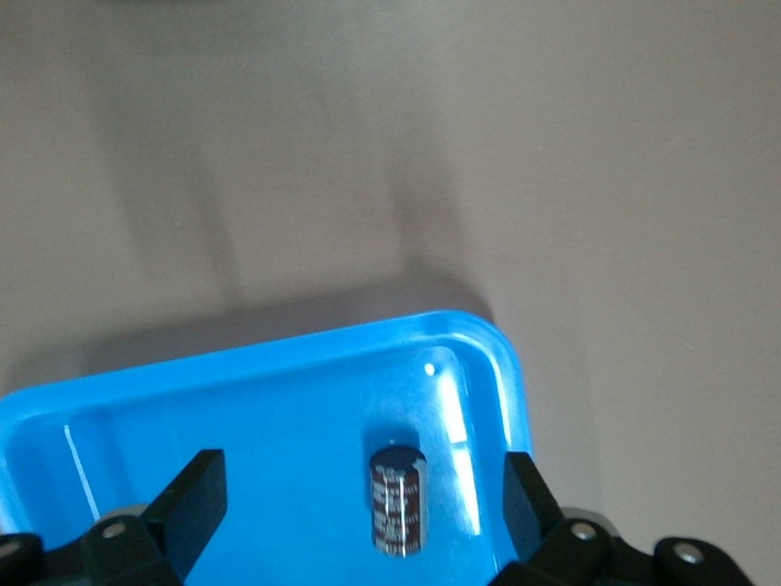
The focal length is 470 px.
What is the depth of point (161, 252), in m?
0.24
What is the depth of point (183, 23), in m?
0.22
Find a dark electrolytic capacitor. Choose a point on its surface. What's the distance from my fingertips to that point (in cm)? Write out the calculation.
Where the fingertips would meet: at (364, 477), depth ≈ 16.4 cm
Dark electrolytic capacitor: at (399, 499), depth ≈ 23.2 cm
Forward = object depth − fingertip depth = 23.2 − 16.4 = 6.8 cm
Right of the fingertips ≈ 1.3 cm
Down from the fingertips ≈ 3.7 cm
Distance = √(forward² + right² + down²) = √(6.8² + 1.3² + 3.7²) = 7.8 cm
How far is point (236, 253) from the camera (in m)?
0.24
